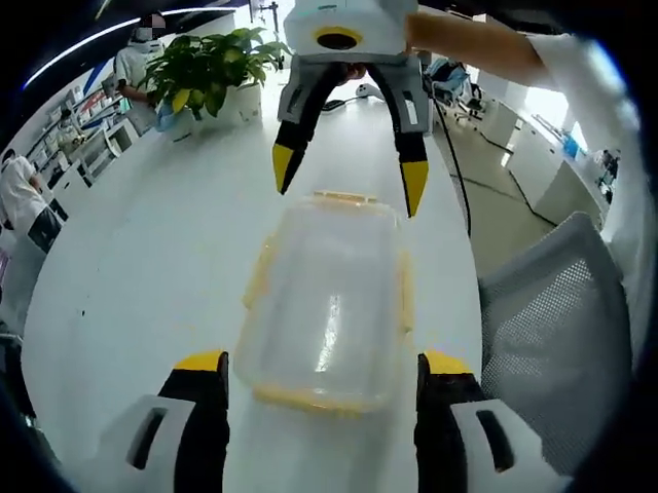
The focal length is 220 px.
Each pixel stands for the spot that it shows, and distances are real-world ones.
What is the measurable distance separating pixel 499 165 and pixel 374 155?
8.758 feet

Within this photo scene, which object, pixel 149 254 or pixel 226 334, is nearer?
pixel 226 334

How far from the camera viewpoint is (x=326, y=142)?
40.8cm

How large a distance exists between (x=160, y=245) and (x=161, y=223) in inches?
2.15

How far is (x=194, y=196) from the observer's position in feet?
1.06

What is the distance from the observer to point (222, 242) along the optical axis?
0.26m

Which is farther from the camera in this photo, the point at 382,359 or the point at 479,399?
the point at 382,359

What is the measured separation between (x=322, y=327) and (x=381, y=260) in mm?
103

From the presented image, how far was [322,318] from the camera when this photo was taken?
20.9cm

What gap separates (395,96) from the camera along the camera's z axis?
0.12 meters

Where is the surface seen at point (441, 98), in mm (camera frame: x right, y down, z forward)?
(1382, -1856, 1800)

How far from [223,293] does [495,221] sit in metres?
1.89

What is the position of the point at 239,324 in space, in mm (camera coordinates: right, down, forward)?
(-89, 72, 204)

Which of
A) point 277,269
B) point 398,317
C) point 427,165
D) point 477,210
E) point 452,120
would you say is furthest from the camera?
point 452,120

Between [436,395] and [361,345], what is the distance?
135 mm

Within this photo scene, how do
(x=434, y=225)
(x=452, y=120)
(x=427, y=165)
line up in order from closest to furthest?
(x=427, y=165)
(x=434, y=225)
(x=452, y=120)

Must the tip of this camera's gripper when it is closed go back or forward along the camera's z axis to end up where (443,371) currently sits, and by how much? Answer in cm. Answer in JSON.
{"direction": "back", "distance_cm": 4.5}

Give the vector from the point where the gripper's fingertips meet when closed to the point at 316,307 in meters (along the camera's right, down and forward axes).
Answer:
(-0.007, 0.004, 0.091)

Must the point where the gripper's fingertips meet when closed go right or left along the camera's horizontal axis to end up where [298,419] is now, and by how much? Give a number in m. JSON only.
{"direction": "left", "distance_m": 0.021}

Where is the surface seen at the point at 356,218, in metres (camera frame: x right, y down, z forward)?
(0.041, -0.048, 0.284)

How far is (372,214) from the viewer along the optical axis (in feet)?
0.95

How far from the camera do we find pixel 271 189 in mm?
321

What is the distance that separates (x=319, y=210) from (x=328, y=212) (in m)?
0.01

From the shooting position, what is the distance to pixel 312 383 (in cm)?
17.3

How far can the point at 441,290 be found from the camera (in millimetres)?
224

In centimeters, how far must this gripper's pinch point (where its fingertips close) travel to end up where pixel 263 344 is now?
9.7

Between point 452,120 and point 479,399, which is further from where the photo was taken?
point 452,120
